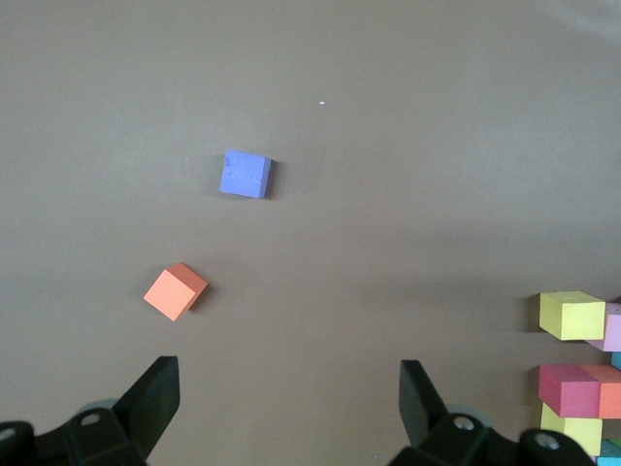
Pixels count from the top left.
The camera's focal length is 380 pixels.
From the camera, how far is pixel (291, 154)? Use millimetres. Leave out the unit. 602
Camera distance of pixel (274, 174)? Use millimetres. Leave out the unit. 606
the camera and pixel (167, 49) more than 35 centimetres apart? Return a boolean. true
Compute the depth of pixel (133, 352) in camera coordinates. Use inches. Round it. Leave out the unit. 26
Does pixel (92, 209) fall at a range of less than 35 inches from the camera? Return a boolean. true
